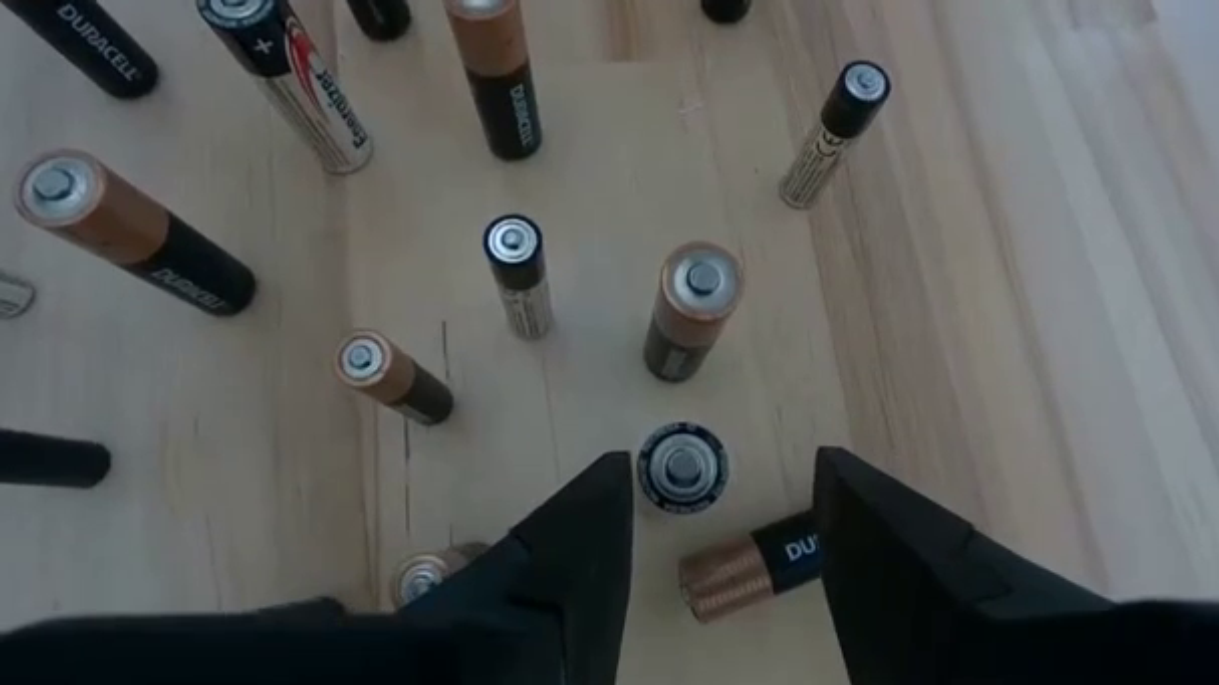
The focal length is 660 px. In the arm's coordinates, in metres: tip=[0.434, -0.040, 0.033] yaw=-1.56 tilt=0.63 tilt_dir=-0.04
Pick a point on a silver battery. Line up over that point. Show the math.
Silver battery: pixel (15, 290)
Spot straight below the gripper: (710, 477)
Gap right in the image: about -0.150 m
Gap up in the image: about 0.044 m
Image right, in the arm's axes = (cos(yaw), sin(yaw)) = (cos(-1.56), sin(-1.56)) = (0.011, -1.000)
Image up, in the arm's axes = (-sin(yaw), cos(yaw)) = (1.000, 0.011)
Move = gap right * image right + gap up * image up = -0.150 * (0.011, -1.000) + 0.044 * (1.000, 0.011) = (0.042, 0.150) m
Target = tip + move = (0.434, -0.040) + (0.042, 0.150) = (0.476, 0.110) m
Distance to move = sqrt(0.042^2 + 0.150^2) = 0.156 m
Lined up before moving (within 0.02 m)? 0.156 >= 0.02, so no
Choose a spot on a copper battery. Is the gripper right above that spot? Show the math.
Copper battery: pixel (376, 368)
Spot straight below the gripper: (710, 477)
Gap right in the image: about -0.055 m
Gap up in the image: about 0.017 m
Image right, in the arm's axes = (cos(yaw), sin(yaw)) = (cos(-1.56), sin(-1.56)) = (0.011, -1.000)
Image up, in the arm's axes = (-sin(yaw), cos(yaw)) = (1.000, 0.011)
Move = gap right * image right + gap up * image up = -0.055 * (0.011, -1.000) + 0.017 * (1.000, 0.011) = (0.016, 0.055) m
Target = tip + move = (0.434, -0.040) + (0.016, 0.055) = (0.450, 0.015) m
Distance to move = sqrt(0.016^2 + 0.055^2) = 0.057 m
Lined up (within 0.02 m)? 0.057 >= 0.02, so no
